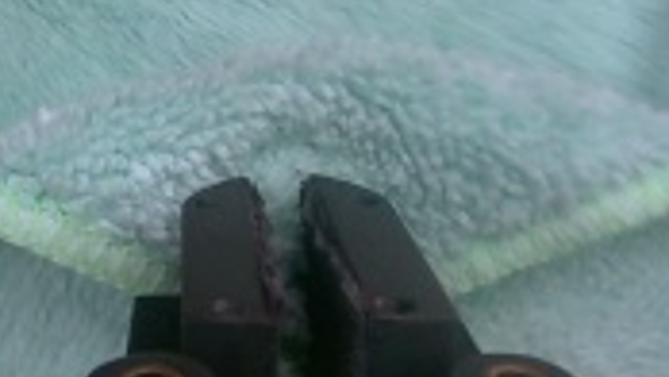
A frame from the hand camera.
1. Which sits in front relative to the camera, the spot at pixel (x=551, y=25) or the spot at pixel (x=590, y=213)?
The spot at pixel (x=590, y=213).
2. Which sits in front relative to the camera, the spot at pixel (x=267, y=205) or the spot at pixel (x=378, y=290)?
The spot at pixel (x=378, y=290).
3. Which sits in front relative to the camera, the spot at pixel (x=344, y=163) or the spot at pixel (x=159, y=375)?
The spot at pixel (x=159, y=375).
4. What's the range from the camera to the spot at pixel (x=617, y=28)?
Approximately 19.4 cm.
